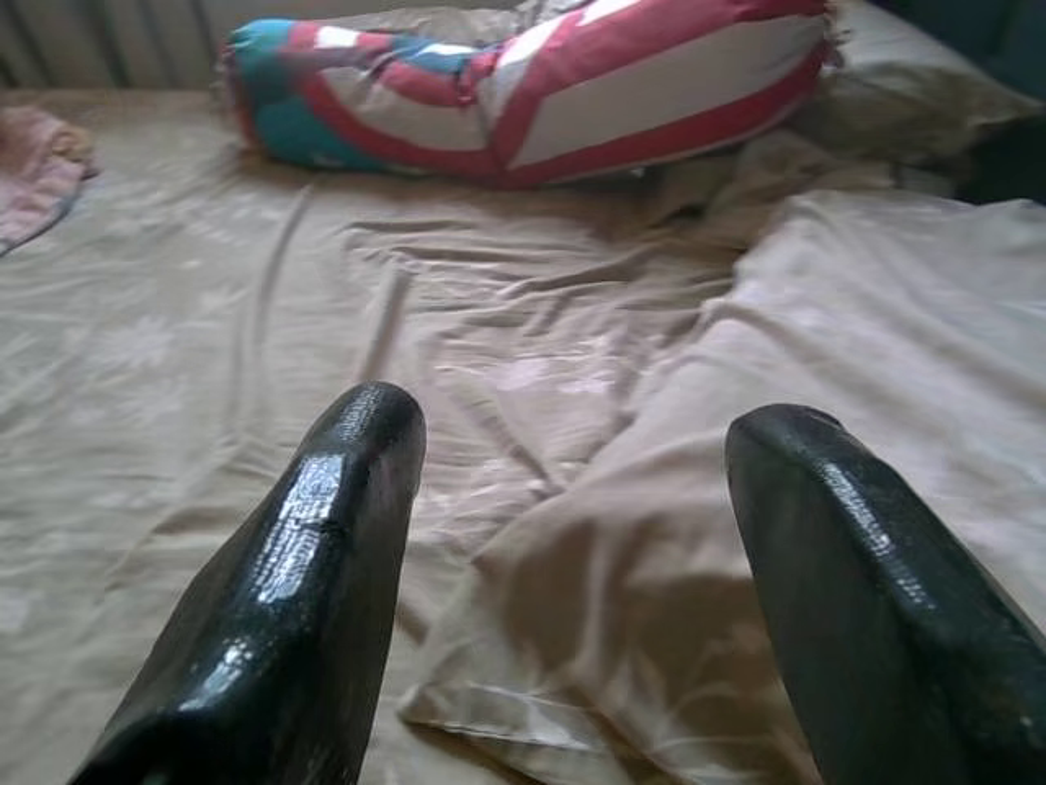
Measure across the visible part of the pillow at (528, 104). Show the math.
Actual size ≈ 17.6 cm
Endpoints: (524, 32), (533, 184)
Apparent size = √((533 - 524)² + (184 - 32)²) = 152 px
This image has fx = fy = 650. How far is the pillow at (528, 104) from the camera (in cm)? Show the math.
Distance from the camera = focal length × actual size / apparent size = 650 × 17.6 / 152 = 75.3 cm
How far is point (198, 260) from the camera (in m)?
0.716
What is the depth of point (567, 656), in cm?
31.6
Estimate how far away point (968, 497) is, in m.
0.292
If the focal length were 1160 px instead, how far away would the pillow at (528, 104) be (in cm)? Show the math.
Distance from the camera = focal length × actual size / apparent size = 1160 × 17.6 / 152 = 134.3 cm
